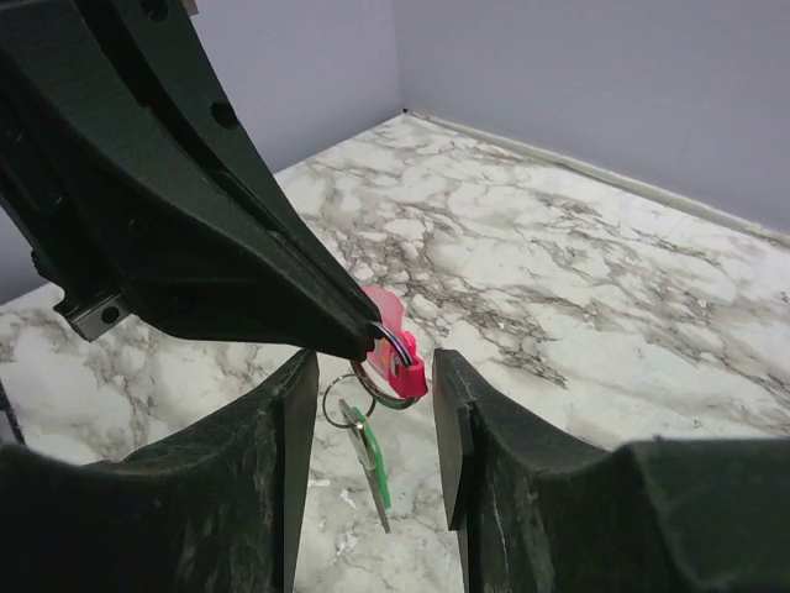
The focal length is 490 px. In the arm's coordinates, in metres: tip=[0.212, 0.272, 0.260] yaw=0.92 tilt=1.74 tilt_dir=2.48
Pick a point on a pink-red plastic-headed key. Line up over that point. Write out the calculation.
Pink-red plastic-headed key: at (407, 382)
Spot straight below the gripper: (375, 358)
Gap right in the image ≈ 0.010 m
Gap up in the image ≈ -0.010 m
Image right, in the arm's axes = (cos(yaw), sin(yaw)) = (cos(0.92), sin(0.92)) = (0.606, 0.796)
Image up, in the arm's axes = (-sin(yaw), cos(yaw)) = (-0.796, 0.606)
Move = gap right × image right + gap up × image up = 0.010 × (0.606, 0.796) + (-0.010) × (-0.796, 0.606) = (0.014, 0.002) m
Goal = tip + move = (0.212, 0.272) + (0.014, 0.002) = (0.226, 0.274) m
Length of the move = √(0.014² + 0.002²) = 0.014 m
Lined up already (within 0.02 m)? 0.014 < 0.02, so yes
